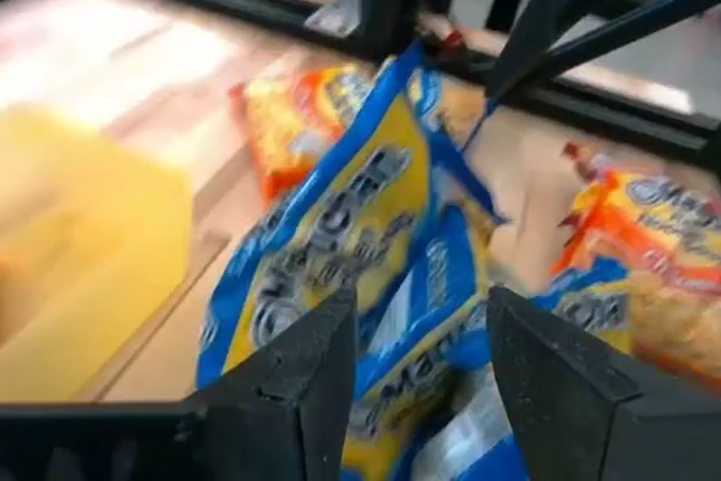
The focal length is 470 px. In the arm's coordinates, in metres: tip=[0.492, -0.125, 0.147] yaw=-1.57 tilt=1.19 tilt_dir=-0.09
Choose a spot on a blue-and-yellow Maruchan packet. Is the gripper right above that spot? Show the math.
Blue-and-yellow Maruchan packet: pixel (403, 377)
Where the gripper would land: (370, 428)
Error right in the picture ≈ 0.010 m
Error up in the picture ≈ 0.015 m
Picture right, in the arm's axes = (cos(yaw), sin(yaw)) = (cos(-1.57), sin(-1.57)) = (0.001, -1.000)
Picture up, in the arm's axes = (-sin(yaw), cos(yaw)) = (1.000, 0.001)
Move = error right × picture right + error up × picture up = 0.010 × (0.001, -1.000) + 0.015 × (1.000, 0.001) = (0.015, -0.010) m
Target = tip + move = (0.492, -0.125) + (0.015, -0.010) = (0.507, -0.135) m
Length of the move = √(0.015² + (-0.010)²) = 0.018 m
Lined up (within 0.02 m)? 0.018 < 0.02, so yes
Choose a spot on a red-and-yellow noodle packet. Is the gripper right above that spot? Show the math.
Red-and-yellow noodle packet: pixel (692, 256)
Where the gripper would land: (370, 428)
Error right in the picture ≈ 0.201 m
Error up in the picture ≈ 0.127 m
Picture right, in the arm's axes = (cos(yaw), sin(yaw)) = (cos(-1.57), sin(-1.57)) = (0.001, -1.000)
Picture up, in the arm's axes = (-sin(yaw), cos(yaw)) = (1.000, 0.001)
Move = error right × picture right + error up × picture up = 0.201 × (0.001, -1.000) + 0.127 × (1.000, 0.001) = (0.127, -0.201) m
Target = tip + move = (0.492, -0.125) + (0.127, -0.201) = (0.619, -0.326) m
Length of the move = √(0.127² + (-0.201)²) = 0.238 m
Lined up (within 0.02 m)? 0.238 ≥ 0.02, so no
